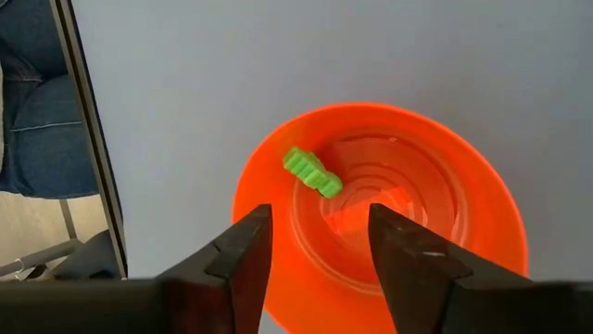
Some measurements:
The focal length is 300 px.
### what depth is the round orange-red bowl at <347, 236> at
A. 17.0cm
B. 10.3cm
A

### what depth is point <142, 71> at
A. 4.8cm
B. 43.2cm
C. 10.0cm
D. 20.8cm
D

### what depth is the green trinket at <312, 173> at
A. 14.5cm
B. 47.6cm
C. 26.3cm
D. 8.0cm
A

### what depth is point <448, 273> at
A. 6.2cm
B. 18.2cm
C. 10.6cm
A

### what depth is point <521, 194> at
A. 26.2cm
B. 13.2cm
B

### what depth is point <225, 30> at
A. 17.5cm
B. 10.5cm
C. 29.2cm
A

